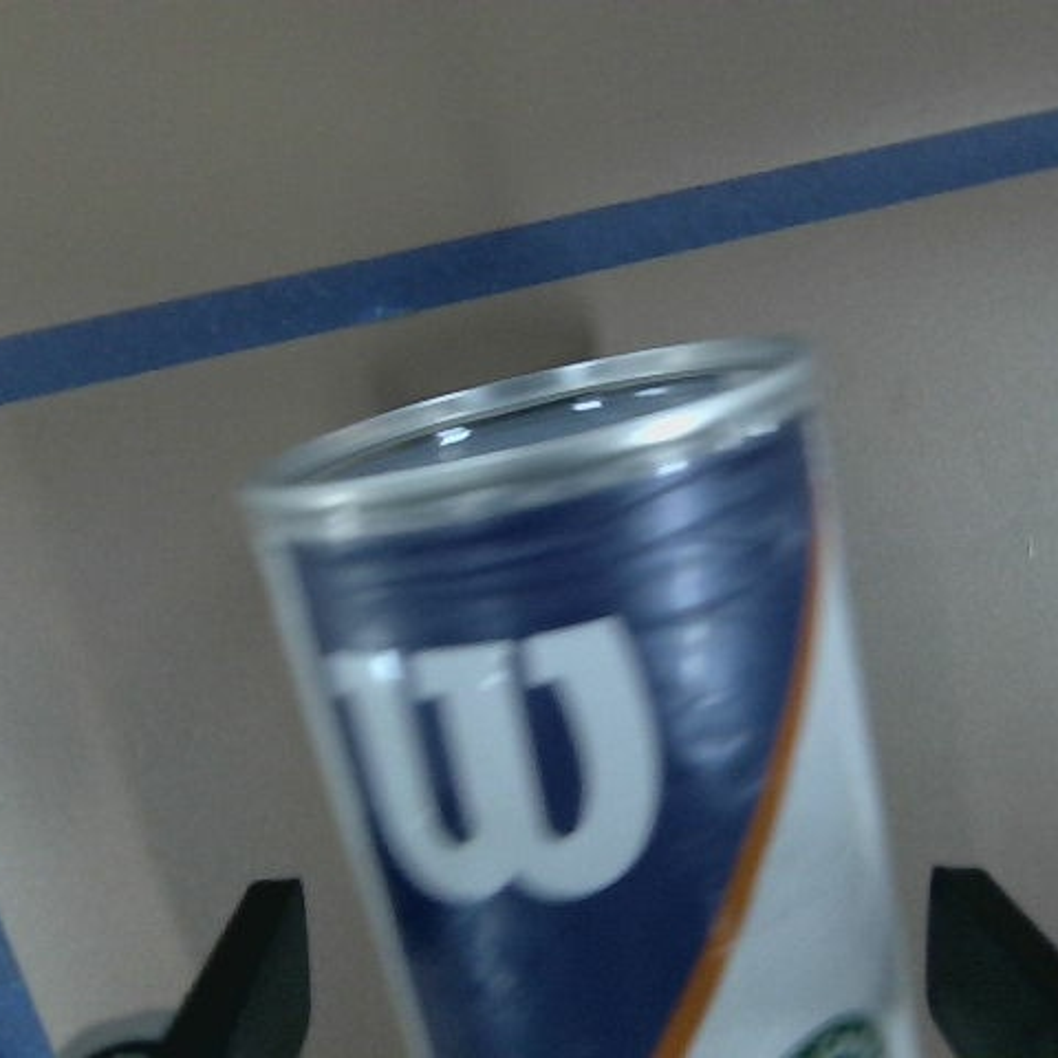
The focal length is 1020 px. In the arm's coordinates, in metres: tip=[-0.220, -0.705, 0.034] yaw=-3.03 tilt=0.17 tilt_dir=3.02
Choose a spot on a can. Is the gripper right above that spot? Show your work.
Can: at (556, 585)
Going straight down, the gripper lands at: (611, 905)
Gap right in the image ≈ -0.013 m
Gap up in the image ≈ 0.056 m
Image right, in the arm's axes = (cos(yaw), sin(yaw)) = (cos(-3.03), sin(-3.03)) = (-0.994, -0.111)
Image up, in the arm's axes = (-sin(yaw), cos(yaw)) = (0.111, -0.994)
Move = gap right * image right + gap up * image up = -0.013 * (-0.994, -0.111) + 0.056 * (0.111, -0.994) = (0.019, -0.054) m
New position = tip + move = (-0.220, -0.705) + (0.019, -0.054) = (-0.201, -0.759) m
Distance to move = sqrt(0.019^2 + (-0.054)^2) = 0.057 m
Lined up (within 0.02 m)? 0.057 >= 0.02, so no
